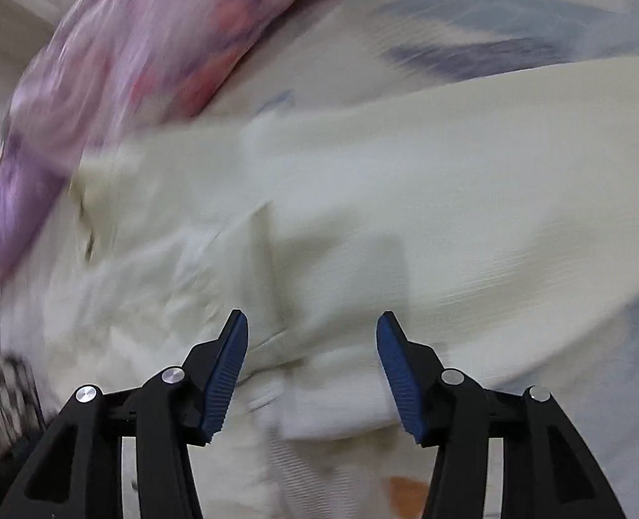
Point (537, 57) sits 7.0 in from the camera.
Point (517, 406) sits 2.6 in from the camera.
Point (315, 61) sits 11.0 in from the camera.
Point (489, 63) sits 7.9 in from the camera.
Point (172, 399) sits 2.7 in from the camera.
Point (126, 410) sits 2.5 in from the camera.
